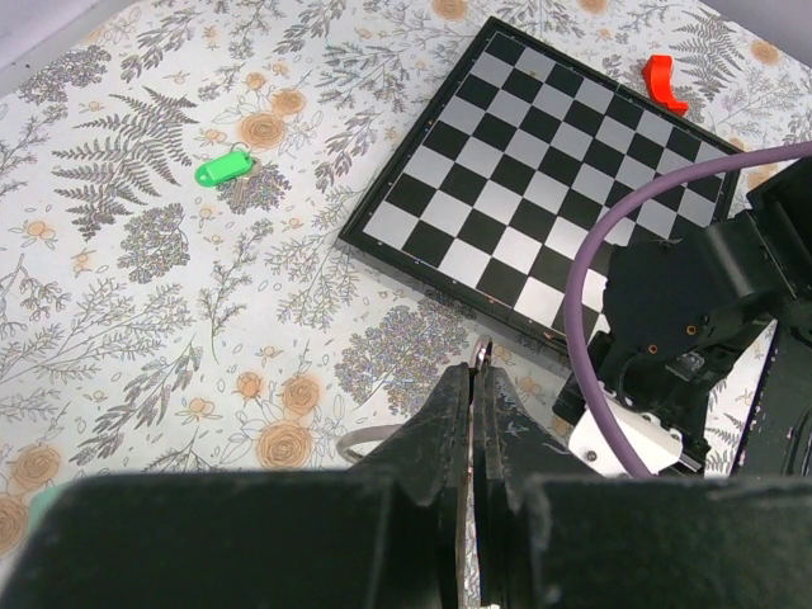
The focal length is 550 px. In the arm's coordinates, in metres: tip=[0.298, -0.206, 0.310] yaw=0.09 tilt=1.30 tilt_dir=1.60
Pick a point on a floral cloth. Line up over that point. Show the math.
Floral cloth: pixel (180, 336)
Where the gripper would land: (404, 489)
Gap right in the image ≈ -0.178 m
Gap up in the image ≈ 0.107 m
Image right, in the arm's axes = (cos(yaw), sin(yaw)) = (cos(0.09), sin(0.09)) = (0.996, 0.090)
Image up, in the arm's axes = (-sin(yaw), cos(yaw)) = (-0.090, 0.996)
Move = gap right · image right + gap up · image up = -0.178 · (0.996, 0.090) + 0.107 · (-0.090, 0.996) = (-0.187, 0.091) m
New position = tip + move = (0.298, -0.206) + (-0.187, 0.091) = (0.111, -0.115) m
Distance to move = √((-0.187)² + 0.091²) = 0.208 m
Already lined up (within 0.02 m)? 0.208 ≥ 0.02, so no
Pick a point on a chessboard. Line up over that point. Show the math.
Chessboard: pixel (534, 142)
Where the gripper would land: (404, 489)
Gap right in the image ≈ 0.107 m
Gap up in the image ≈ 0.324 m
Image right, in the arm's axes = (cos(yaw), sin(yaw)) = (cos(0.09), sin(0.09)) = (0.996, 0.090)
Image up, in the arm's axes = (-sin(yaw), cos(yaw)) = (-0.090, 0.996)
Move = gap right · image right + gap up · image up = 0.107 · (0.996, 0.090) + 0.324 · (-0.090, 0.996) = (0.077, 0.332) m
New position = tip + move = (0.298, -0.206) + (0.077, 0.332) = (0.375, 0.126) m
Distance to move = √(0.077² + 0.332²) = 0.341 m
Already lined up (within 0.02 m)? 0.341 ≥ 0.02, so no
